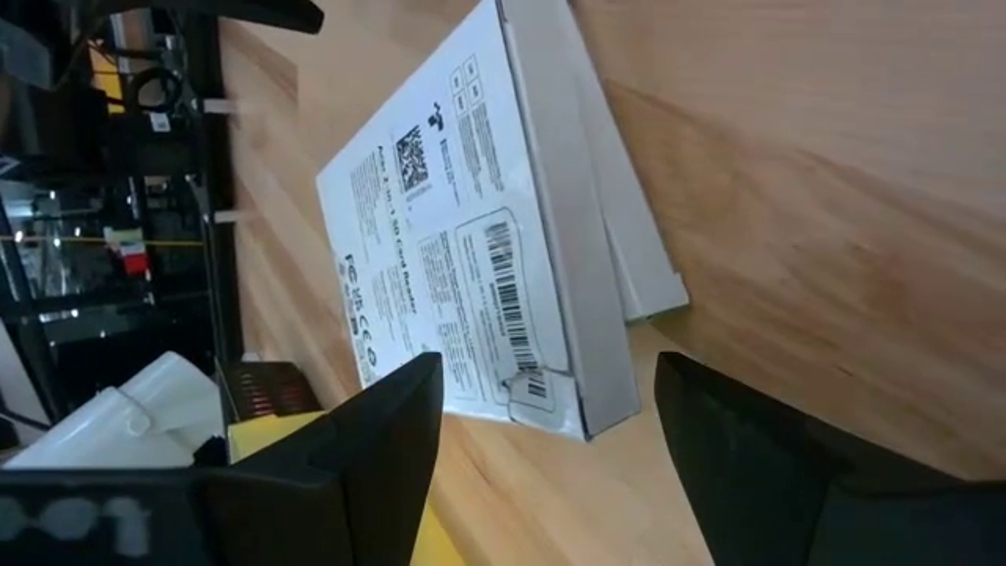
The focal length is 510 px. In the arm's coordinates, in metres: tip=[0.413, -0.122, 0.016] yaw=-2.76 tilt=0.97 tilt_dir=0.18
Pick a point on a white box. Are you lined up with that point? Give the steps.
White box: at (497, 249)
Spot straight below the gripper: (553, 376)
Gap right in the picture ≈ -0.005 m
Gap up in the picture ≈ 0.028 m
Picture right, in the arm's axes = (cos(yaw), sin(yaw)) = (cos(-2.76), sin(-2.76)) = (-0.928, -0.372)
Picture up, in the arm's axes = (-sin(yaw), cos(yaw)) = (0.372, -0.928)
Move = gap right × picture right + gap up × picture up = -0.005 × (-0.928, -0.372) + 0.028 × (0.372, -0.928) = (0.015, -0.024) m
Target = tip + move = (0.413, -0.122) + (0.015, -0.024) = (0.428, -0.146) m
Distance to move = √(0.015² + (-0.024)²) = 0.028 m
Lined up (within 0.02 m)? 0.028 ≥ 0.02, so no
